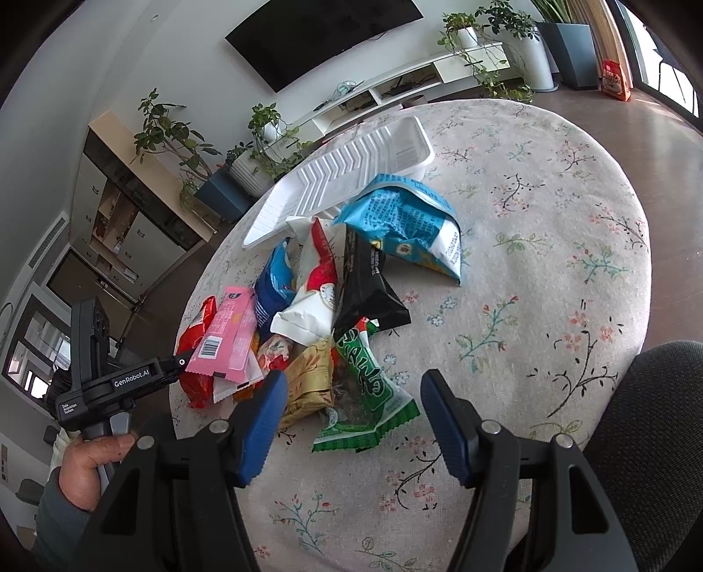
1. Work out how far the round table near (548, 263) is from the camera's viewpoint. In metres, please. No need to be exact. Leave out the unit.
0.14
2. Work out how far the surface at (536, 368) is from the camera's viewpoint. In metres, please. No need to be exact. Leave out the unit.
0.11
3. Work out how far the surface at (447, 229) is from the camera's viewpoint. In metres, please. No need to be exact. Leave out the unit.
0.16
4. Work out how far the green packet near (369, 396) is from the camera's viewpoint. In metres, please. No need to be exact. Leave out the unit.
0.14
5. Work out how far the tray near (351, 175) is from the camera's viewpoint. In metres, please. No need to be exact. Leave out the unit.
0.37
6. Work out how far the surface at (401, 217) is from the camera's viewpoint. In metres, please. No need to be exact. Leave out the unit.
0.17
